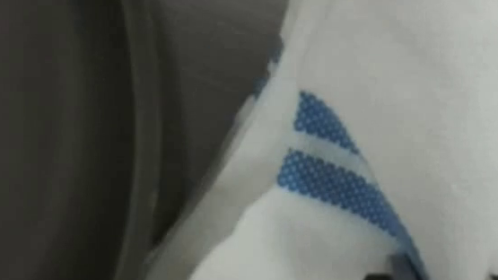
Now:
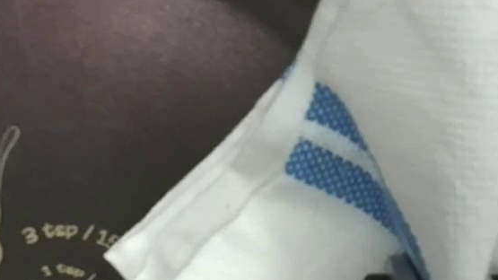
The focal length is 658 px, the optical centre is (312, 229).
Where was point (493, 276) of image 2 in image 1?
moved
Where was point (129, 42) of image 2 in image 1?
out of view
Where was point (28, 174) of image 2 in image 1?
out of view
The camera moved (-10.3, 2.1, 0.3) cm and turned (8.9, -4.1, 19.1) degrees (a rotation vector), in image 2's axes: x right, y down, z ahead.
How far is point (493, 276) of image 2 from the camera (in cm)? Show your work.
Match in image 1: it moved, so can't triangulate
Depth by eye ≈ 15.9 cm
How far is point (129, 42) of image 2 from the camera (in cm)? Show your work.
Match in image 1: out of view, so can't triangulate
Depth by eye ≈ 22.0 cm
